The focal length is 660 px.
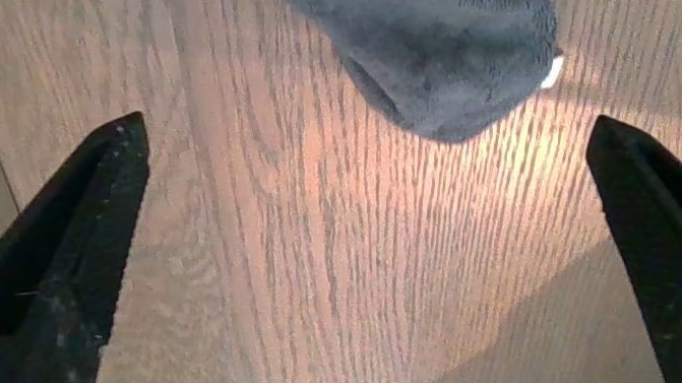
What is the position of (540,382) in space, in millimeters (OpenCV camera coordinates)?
(145, 141, 499)

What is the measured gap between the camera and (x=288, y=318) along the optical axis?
451mm

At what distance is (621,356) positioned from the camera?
1.579 ft

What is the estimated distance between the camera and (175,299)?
43.6 centimetres

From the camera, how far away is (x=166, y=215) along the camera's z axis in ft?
1.290

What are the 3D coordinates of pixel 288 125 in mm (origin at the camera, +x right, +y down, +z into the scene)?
(-29, -36, 358)

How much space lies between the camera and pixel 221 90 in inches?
13.51

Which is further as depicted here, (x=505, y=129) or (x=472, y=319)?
(x=472, y=319)

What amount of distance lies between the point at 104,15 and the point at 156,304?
7.96 inches

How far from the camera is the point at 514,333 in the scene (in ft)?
1.529

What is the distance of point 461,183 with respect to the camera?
387mm

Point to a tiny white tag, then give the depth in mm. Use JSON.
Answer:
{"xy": [554, 72], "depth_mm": 344}

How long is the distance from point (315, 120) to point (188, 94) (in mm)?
68

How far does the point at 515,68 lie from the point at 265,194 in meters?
0.156

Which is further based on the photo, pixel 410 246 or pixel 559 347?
pixel 559 347

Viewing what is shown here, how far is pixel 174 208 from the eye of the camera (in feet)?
1.280

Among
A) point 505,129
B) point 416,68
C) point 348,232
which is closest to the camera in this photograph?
point 416,68

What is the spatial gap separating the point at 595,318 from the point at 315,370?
196 mm
